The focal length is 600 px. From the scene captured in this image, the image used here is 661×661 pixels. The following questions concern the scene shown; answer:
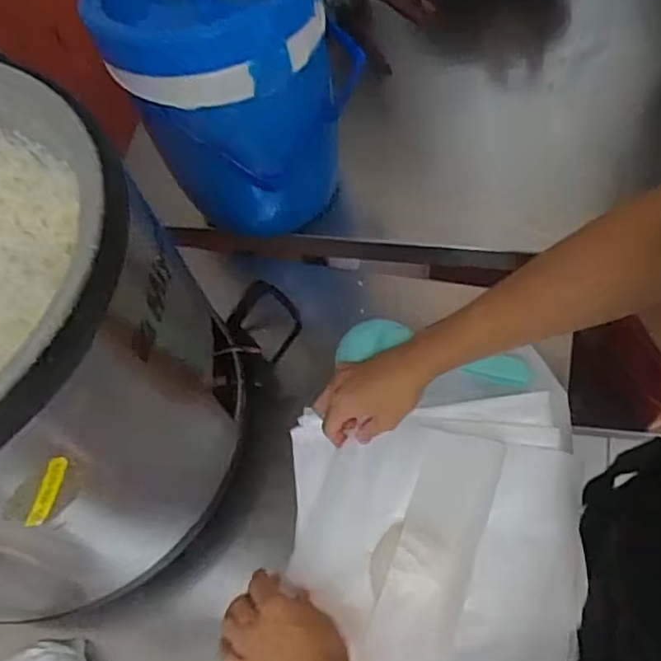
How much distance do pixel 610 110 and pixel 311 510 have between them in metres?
0.735

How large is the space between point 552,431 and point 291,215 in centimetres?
40.1

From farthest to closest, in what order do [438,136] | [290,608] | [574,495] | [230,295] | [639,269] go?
[438,136] → [230,295] → [574,495] → [290,608] → [639,269]

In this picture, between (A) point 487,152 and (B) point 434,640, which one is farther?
(A) point 487,152

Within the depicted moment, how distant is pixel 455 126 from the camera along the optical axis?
0.916 m

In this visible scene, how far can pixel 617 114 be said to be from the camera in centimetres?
88.6

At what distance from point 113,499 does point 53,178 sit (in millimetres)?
275

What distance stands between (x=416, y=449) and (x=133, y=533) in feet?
0.896

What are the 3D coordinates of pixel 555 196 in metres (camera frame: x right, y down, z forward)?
(0.378, -0.218, 0.968)

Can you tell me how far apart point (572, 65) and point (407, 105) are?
243 millimetres

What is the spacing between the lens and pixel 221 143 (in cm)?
64.0

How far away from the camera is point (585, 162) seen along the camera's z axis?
3.101 feet

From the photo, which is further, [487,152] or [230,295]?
[487,152]

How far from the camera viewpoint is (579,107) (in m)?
0.890

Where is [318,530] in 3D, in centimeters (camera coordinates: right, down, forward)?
(-0.8, 20.4, 59.3)

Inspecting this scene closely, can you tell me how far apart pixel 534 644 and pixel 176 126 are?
0.603m

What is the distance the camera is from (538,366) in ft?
2.016

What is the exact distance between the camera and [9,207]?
1.851 feet

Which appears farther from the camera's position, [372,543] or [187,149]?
[187,149]

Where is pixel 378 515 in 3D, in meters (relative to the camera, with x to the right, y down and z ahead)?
(0.052, 0.188, 0.584)

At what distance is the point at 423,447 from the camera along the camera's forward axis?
58.4 cm

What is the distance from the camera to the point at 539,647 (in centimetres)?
49.2

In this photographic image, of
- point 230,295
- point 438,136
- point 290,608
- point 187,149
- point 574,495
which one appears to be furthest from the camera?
point 438,136
